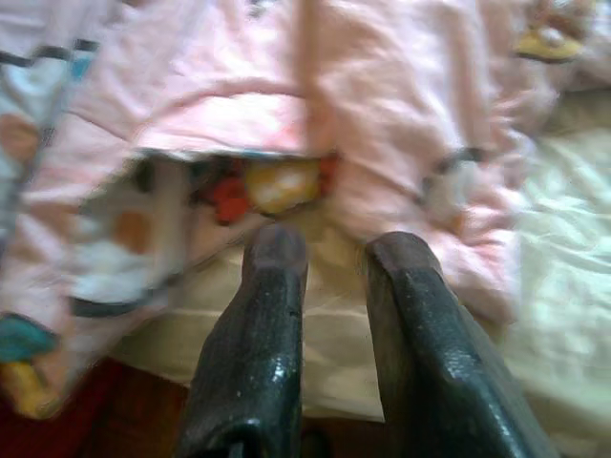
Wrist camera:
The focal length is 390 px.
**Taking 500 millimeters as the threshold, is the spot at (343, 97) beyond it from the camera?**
nope

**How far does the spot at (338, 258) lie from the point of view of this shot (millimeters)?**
287 millimeters

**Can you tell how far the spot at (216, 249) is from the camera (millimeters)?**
281 millimeters

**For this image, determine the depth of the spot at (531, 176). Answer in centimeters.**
30.5 centimeters

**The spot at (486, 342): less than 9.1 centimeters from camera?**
yep

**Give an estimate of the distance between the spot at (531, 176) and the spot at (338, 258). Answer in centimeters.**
17.1 centimeters

